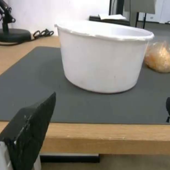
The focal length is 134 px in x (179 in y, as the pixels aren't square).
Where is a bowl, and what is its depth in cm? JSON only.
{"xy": [105, 58], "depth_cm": 25.1}
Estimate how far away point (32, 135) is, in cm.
8.5
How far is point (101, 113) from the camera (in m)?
0.252
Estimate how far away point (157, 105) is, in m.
0.292
